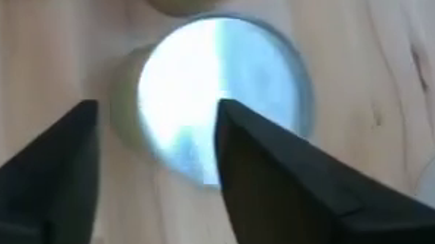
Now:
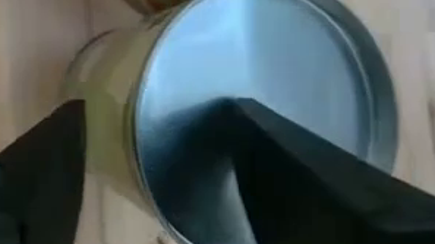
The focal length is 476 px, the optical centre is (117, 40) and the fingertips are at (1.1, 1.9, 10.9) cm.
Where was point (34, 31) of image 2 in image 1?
[90, 24]
